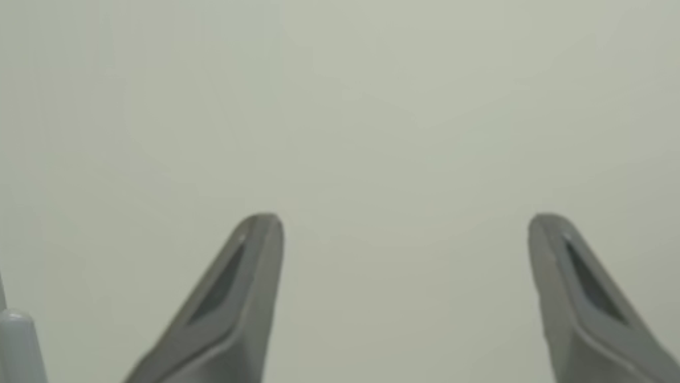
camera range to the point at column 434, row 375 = 76.6 cm
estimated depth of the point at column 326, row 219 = 69.7 cm
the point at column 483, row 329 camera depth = 74.3 cm
